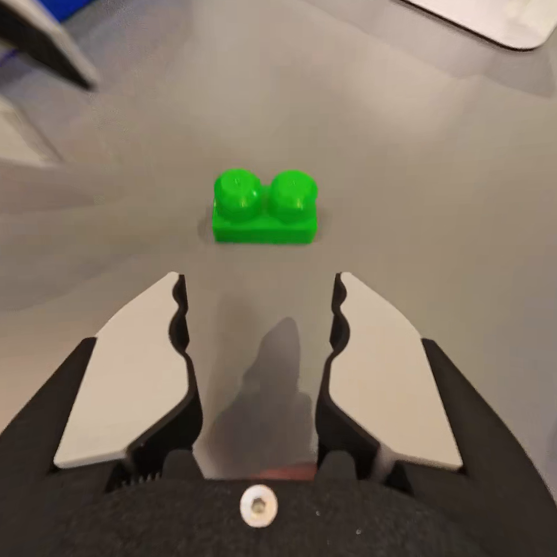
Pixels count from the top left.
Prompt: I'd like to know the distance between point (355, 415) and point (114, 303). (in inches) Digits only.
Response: 6.3

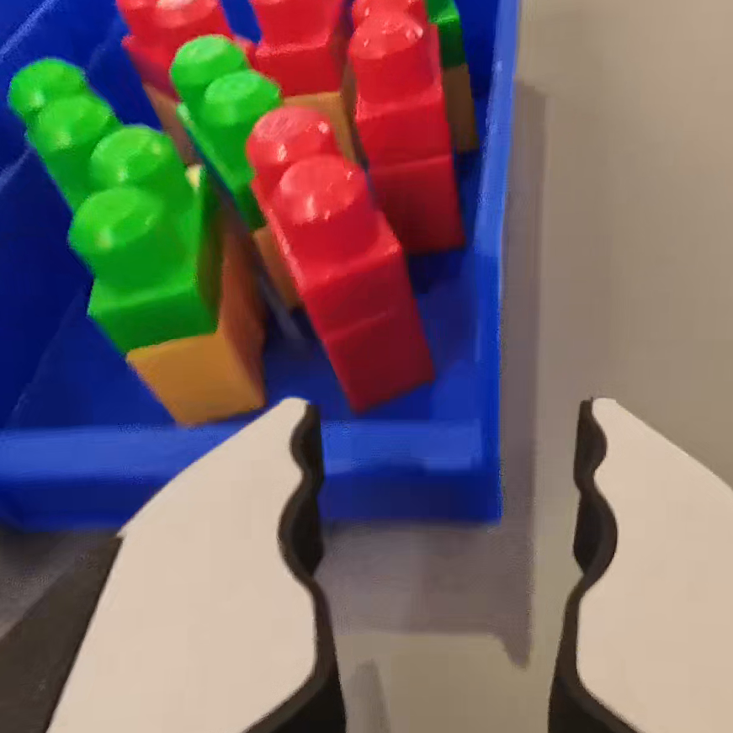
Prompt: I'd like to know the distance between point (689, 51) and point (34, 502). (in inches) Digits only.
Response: 14.1

